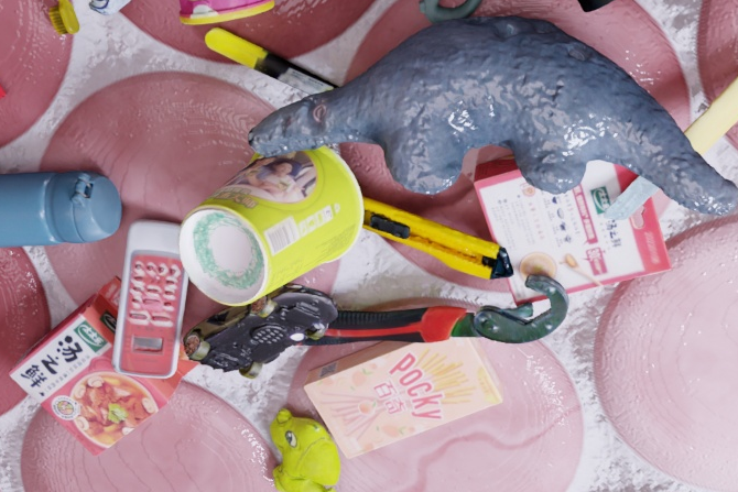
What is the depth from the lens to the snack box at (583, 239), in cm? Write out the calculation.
Edges: (496, 241), (652, 201)
Physical span parallel to the image plane ≈ 12.7 cm
Span in the image = √((652 - 496)² + (241 - 201)²) = 161 px
Focal length ≈ 1010 px
Distance from the camera = focal length × physical span / span in the image = 1010 × 12.7 / 161 = 79.7 cm
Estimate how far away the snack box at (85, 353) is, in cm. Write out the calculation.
Edges: (14, 382), (121, 282)
Physical span parallel to the image plane ≈ 13.1 cm
Span in the image = √((121 - 14)² + (382 - 282)²) = 146 px
Distance from the camera = focal length × physical span / span in the image = 1010 × 13.1 / 146 = 90.6 cm
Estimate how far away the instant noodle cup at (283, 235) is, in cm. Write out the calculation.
Edges: (183, 266), (356, 178)
Physical span parallel to the image plane ≈ 14.9 cm
Span in the image = √((356 - 183)² + (266 - 178)²) = 194 px
Distance from the camera = focal length × physical span / span in the image = 1010 × 14.9 / 194 = 77.6 cm
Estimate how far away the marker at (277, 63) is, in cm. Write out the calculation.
Edges: (205, 34), (325, 91)
Physical span parallel to the image plane ≈ 10.5 cm
Span in the image = √((325 - 205)² + (91 - 34)²) = 133 px
Distance from the camera = focal length × physical span / span in the image = 1010 × 10.5 / 133 = 79.7 cm
